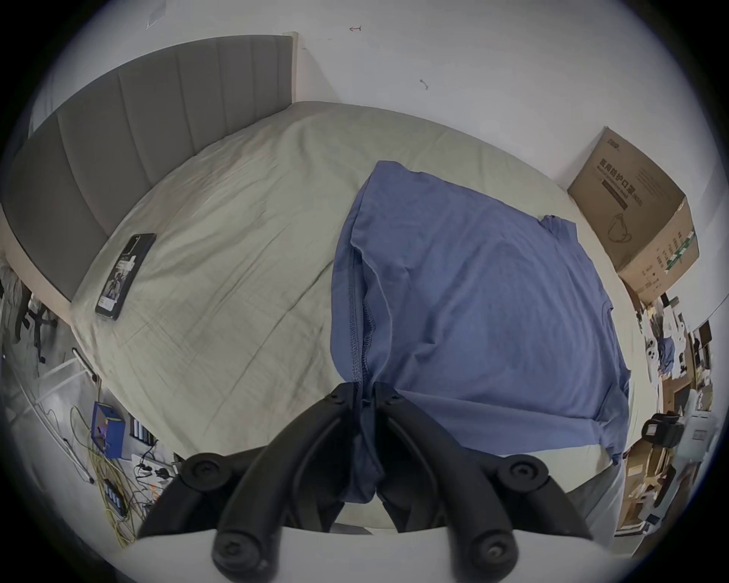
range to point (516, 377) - 19 cm.
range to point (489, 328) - 22 cm.
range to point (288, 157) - 37 cm.
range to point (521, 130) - 63 cm.
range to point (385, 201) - 32 cm.
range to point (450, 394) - 18 cm.
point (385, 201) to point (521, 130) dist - 97 cm.
